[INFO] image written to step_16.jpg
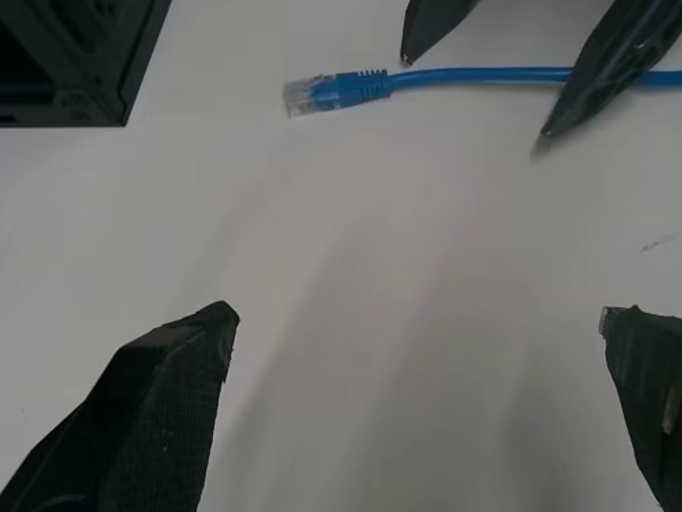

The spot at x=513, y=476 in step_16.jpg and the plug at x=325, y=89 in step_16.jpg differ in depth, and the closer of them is the spot at x=513, y=476 in step_16.jpg.
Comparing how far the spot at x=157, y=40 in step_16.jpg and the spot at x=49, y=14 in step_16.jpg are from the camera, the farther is the spot at x=157, y=40 in step_16.jpg.
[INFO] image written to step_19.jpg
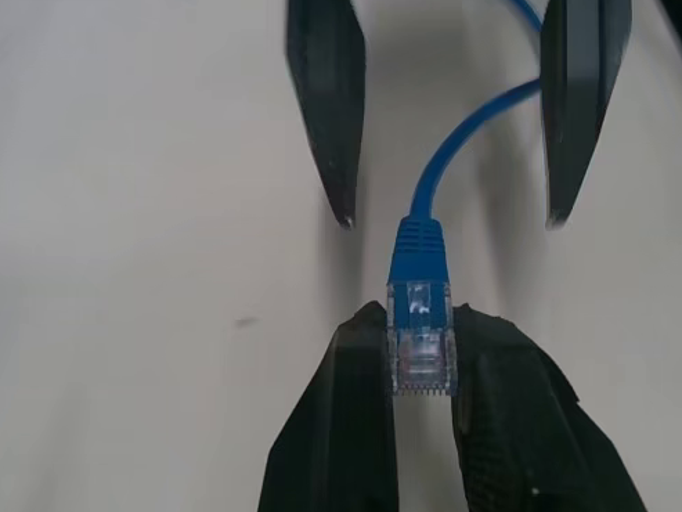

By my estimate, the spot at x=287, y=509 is 2.4 inches from the camera.
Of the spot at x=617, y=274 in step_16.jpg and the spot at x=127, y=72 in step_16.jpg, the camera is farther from the spot at x=127, y=72 in step_16.jpg.
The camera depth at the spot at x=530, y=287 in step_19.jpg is 6.3 inches.
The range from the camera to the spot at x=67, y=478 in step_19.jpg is 6.1 inches.
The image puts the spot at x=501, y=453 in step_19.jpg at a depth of 2.4 inches.
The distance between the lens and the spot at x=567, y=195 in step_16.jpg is 6.8 inches.
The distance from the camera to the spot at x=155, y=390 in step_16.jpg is 2.8 inches.
